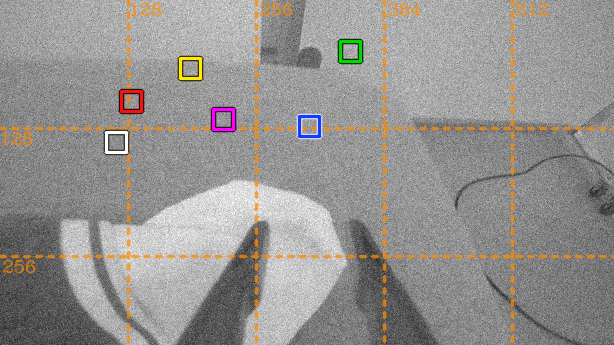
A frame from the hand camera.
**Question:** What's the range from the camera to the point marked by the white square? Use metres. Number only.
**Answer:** 0.218

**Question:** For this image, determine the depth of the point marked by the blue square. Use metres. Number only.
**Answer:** 0.279

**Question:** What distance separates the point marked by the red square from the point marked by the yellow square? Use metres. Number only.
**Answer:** 0.075

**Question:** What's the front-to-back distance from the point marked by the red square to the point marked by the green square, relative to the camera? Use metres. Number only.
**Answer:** 0.269

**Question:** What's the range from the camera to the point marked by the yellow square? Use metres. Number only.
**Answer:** 0.294

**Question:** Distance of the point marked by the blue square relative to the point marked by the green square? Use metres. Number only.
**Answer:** 0.308

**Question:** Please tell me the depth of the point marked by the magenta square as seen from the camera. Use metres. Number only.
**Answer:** 0.259

